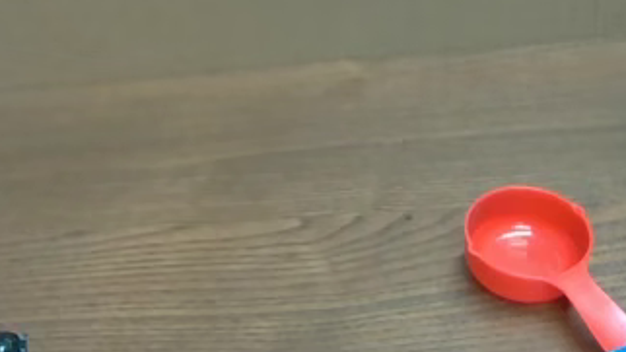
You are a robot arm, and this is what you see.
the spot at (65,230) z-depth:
43.9 centimetres
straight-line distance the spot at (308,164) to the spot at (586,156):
19.2 centimetres
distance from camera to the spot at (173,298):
36.2 centimetres
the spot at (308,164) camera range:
46.2 centimetres
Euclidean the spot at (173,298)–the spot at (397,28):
34.6 centimetres
